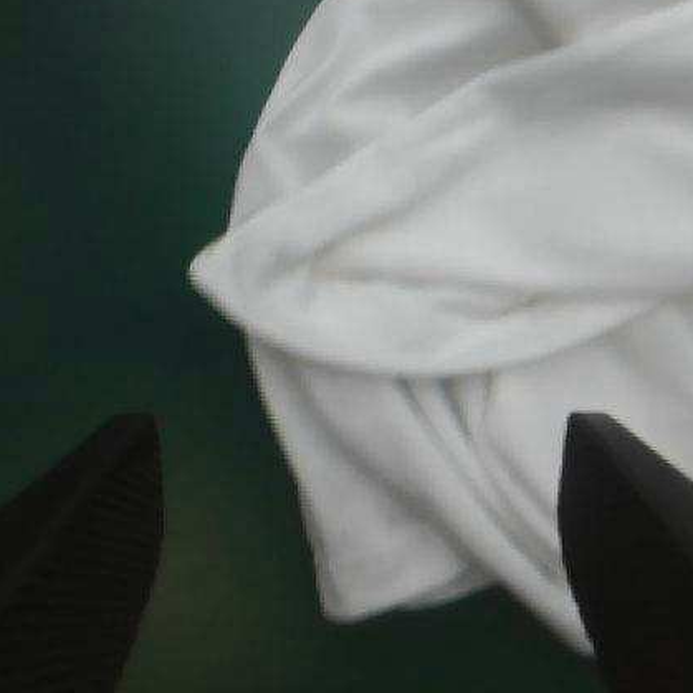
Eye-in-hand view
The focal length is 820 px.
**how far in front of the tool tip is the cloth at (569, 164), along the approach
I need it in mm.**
166 millimetres

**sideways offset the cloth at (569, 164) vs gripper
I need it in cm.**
7.1 centimetres to the right

